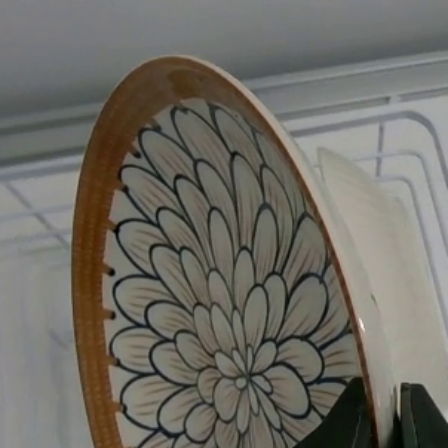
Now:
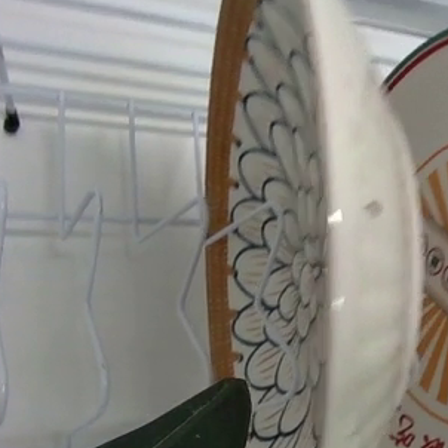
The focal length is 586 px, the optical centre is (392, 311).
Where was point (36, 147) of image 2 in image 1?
hidden
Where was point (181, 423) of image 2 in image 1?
on the gripper
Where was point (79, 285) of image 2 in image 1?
hidden
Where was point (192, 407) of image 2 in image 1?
on the gripper
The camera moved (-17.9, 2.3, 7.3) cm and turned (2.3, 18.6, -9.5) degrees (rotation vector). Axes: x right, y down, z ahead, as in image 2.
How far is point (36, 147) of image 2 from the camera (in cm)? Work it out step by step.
Match in image 1: hidden, so can't triangulate
Depth by eye ≈ 28.7 cm
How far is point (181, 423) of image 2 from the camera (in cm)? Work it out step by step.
Match in image 1: it moves with the camera, so can't triangulate
Depth by eye ≈ 11.0 cm
